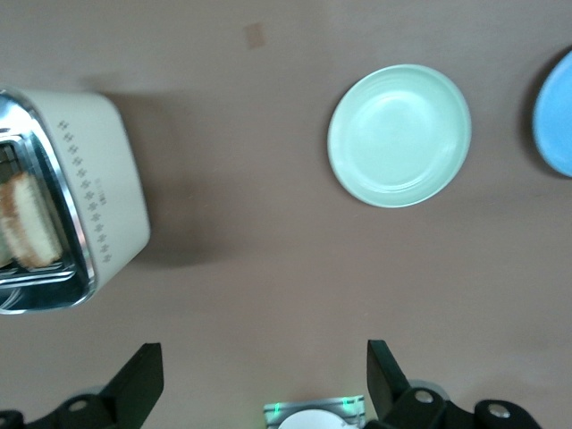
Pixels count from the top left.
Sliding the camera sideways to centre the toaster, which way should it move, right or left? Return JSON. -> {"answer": "left"}
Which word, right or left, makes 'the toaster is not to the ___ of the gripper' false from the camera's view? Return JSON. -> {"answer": "left"}
